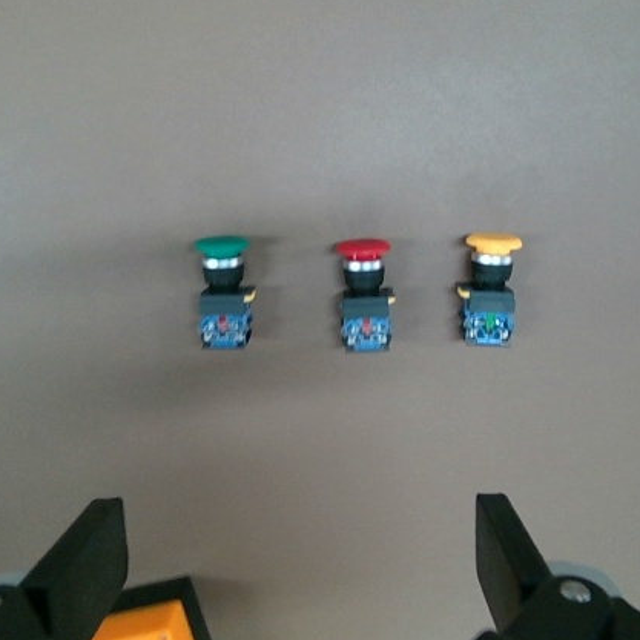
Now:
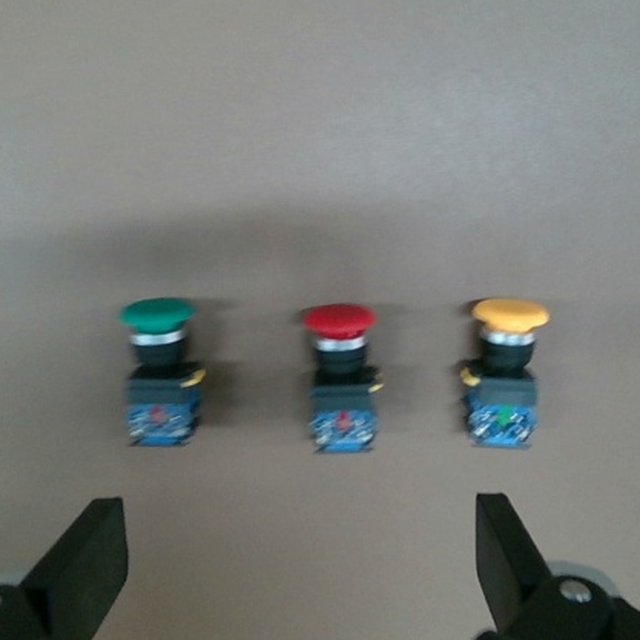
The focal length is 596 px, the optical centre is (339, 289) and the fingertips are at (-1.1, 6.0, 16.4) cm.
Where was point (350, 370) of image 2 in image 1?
[371, 286]
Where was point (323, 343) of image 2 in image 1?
[350, 265]
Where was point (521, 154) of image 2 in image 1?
[501, 121]
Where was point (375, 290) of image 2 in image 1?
[389, 227]
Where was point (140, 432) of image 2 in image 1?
[209, 337]
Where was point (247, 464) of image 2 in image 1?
[291, 365]
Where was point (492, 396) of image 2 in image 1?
[480, 305]
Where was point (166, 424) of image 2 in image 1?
[229, 331]
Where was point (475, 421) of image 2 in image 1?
[467, 325]
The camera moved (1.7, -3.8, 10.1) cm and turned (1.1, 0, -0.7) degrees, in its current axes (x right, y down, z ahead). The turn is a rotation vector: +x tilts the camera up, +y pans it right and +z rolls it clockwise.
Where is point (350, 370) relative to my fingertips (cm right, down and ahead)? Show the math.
In image 1: (371, 286)
Lens distortion: small
Corrected for the turn = (371, 286) rotated by (-1.1, 0, 0.7) degrees = (371, 298)
Disparity in y = 298 − 370 = -72 px
Pixels from centre = 298 − 289 = 9 px
Depth = (focal length × move down − pixels from centre × move ahead) ÷ disparity = (596 × (-3.8) − 9 × 10.1) ÷ (-72) = (-2264.8 − 90.9) ÷ (-72) = -2355.7 ÷ (-72) = 32.7 cm
Right of the camera = (x − centre x) × depth ÷ focal length = (350 − 339) × 32.7 ÷ 596 = 0.6 cm
Down from the camera = (y − centre y) × depth ÷ focal length = (370 − 289) × 32.7 ÷ 596 = 4.4 cm
Offset = (right, down, depth) − fingertips = (0.6, 4.4, 32.7) − (-1.1, 6.0, 16.4) = (1.7, -1.6, 16.3) cm
Would closing now pinch that exact spot? no
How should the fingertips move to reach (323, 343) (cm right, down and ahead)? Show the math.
In image 1: (350, 265)
Lens distortion: small
Corrected for the turn = (350, 265) rotated by (-1.1, 0, 0.7) degrees = (350, 277)
Disparity in y = 277 − 343 = -66 px
Pixels from centre = 277 − 289 = -12 px
Depth = (focal length × move down − pixels from centre × move ahead) ÷ disparity = (596 × (-3.8) − (-12) × 10.1) ÷ (-66) = (-2264.8 − (-121.2)) ÷ (-66) = -2143.6 ÷ (-66) = 32.5 cm
Right of the camera = (x − centre x) × depth ÷ focal length = (323 − 339) × 32.5 ÷ 596 = -0.9 cm
Down from the camera = (y − centre y) × depth ÷ focal length = (343 − 289) × 32.5 ÷ 596 = 2.9 cm
Offset = (right, down, depth) − fingertips = (-0.9, 2.9, 32.5) − (-1.1, 6.0, 16.4) = (0.2, -3.1, 16.1) cm
Would closing now pinch that exact spot? no
